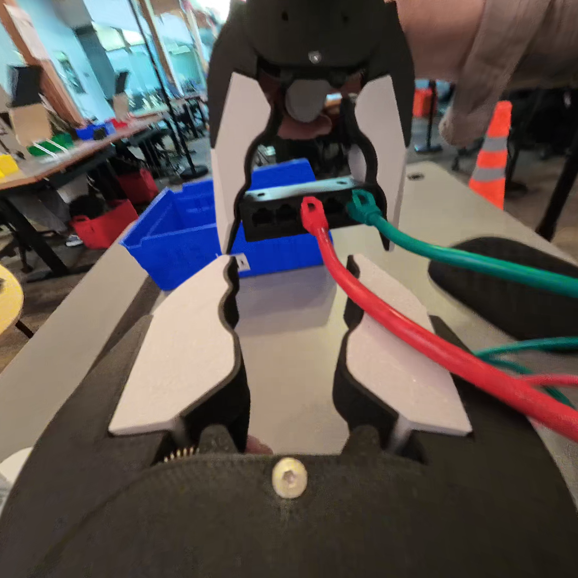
I want the one farther from the camera, point <416, 98> or point <486, 211>.
Options: point <486, 211> | point <416, 98>
Answer: point <416, 98>
Check the photo: how much farther is point <168, 103> than point <369, 37>?
Options: 294 cm | 456 cm | 708 cm | 190 cm
Answer: 294 cm
Find the depth of point <527, 207>.
Options: 96 cm | 174 cm
Answer: 174 cm
Which one is more in the foreground, point <118, 386> or point <114, 129>?
Options: point <114, 129> | point <118, 386>
Answer: point <118, 386>
Q: distance between point <168, 103> and point <527, 207>?
Options: 534 cm | 347 cm
Answer: 347 cm
